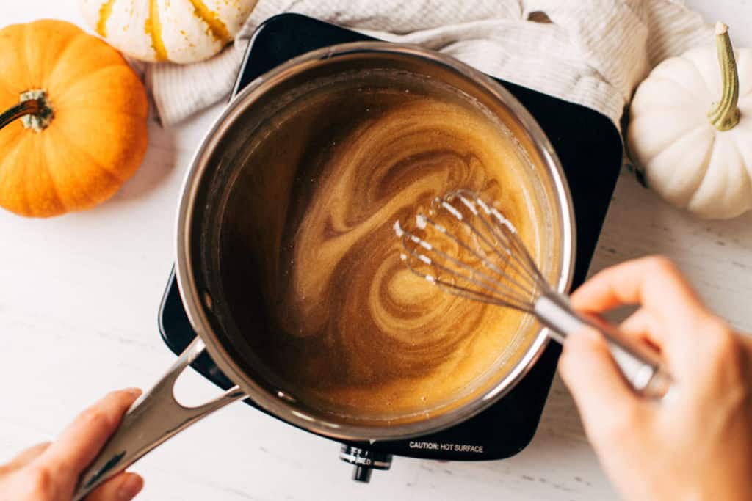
**Question:** Report the depth value at the saucepan rim. In m, please.
**Answer:** 0.496m

**Question:** Need depth of the metal whisk from the camera. In m, please.
**Answer:** 0.501m

**Question:** The pumpkin stem @ (730,83) — depth? In m, please.
**Answer:** 0.501m

**Question:** Let me know the depth of point (31,283). In m, please.
**Answer:** 0.598m

